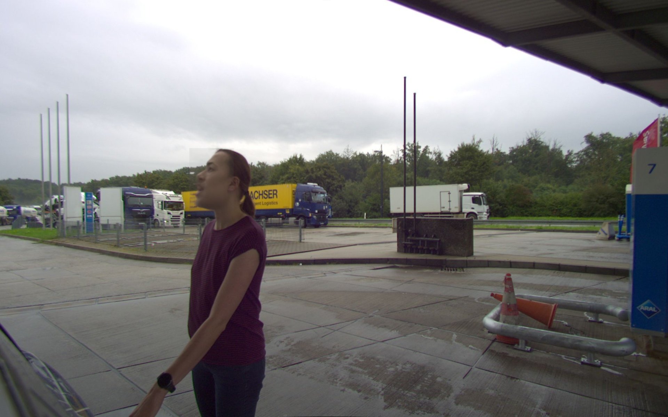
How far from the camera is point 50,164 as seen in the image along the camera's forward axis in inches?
1113

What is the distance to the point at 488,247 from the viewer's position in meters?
13.2

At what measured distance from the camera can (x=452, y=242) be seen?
974 centimetres

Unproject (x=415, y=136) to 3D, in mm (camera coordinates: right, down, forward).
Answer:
(2551, -2031, 10196)

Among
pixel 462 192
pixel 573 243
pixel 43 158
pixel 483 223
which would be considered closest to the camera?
pixel 573 243

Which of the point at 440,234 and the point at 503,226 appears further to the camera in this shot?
the point at 503,226

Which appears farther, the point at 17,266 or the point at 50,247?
the point at 50,247

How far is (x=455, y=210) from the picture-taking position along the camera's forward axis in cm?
3551

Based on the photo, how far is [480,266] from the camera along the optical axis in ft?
29.0

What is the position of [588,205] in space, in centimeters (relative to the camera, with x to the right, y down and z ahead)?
(2700, -15, 3613)

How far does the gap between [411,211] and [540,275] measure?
100 feet

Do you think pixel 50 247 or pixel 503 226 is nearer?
pixel 50 247

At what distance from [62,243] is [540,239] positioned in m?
23.1

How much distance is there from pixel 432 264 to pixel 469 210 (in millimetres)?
28094

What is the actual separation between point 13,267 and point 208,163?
12643mm

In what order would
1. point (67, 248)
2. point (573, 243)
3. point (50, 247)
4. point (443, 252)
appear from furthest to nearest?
point (50, 247), point (67, 248), point (573, 243), point (443, 252)

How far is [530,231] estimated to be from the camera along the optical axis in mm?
22391

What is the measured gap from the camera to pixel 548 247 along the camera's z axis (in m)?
13.3

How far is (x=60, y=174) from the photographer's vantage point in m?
26.9

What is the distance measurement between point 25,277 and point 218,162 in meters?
10.2

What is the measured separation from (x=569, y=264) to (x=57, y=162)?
32647 mm

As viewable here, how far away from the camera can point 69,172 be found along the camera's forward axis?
25.2m

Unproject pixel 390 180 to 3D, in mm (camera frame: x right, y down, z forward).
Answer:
(8651, -3649, 48541)
